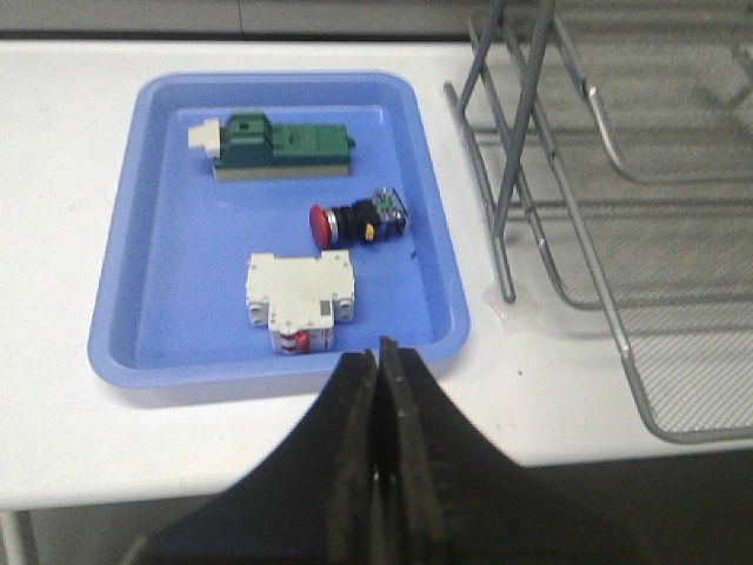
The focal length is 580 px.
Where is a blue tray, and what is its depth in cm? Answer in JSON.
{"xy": [171, 324], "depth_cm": 42.4}
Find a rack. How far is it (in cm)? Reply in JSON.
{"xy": [644, 230], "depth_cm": 50.3}
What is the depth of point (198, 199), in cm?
49.6
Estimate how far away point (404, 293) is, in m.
0.455
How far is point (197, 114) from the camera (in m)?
0.556
